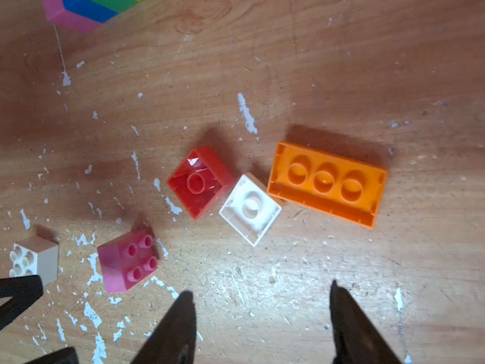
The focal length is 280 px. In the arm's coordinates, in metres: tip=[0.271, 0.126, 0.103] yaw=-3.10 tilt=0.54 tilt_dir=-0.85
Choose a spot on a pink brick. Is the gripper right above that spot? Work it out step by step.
Pink brick: at (127, 256)
Where the gripper would land: (315, 221)
Gap right in the image ≈ -0.128 m
Gap up in the image ≈ -0.031 m
Image right, in the arm's axes = (cos(yaw), sin(yaw)) = (cos(-3.10), sin(-3.10)) = (-0.999, -0.042)
Image up, in the arm's axes = (-sin(yaw), cos(yaw)) = (0.042, -0.999)
Move = gap right · image right + gap up · image up = -0.128 · (-0.999, -0.042) + (-0.031) · (0.042, -0.999) = (0.127, 0.036) m
Target = tip + move = (0.271, 0.126) + (0.127, 0.036) = (0.398, 0.162) m
Distance to move = √(0.127² + 0.036²) = 0.132 m
Lined up (within 0.02 m)? 0.132 ≥ 0.02, so no
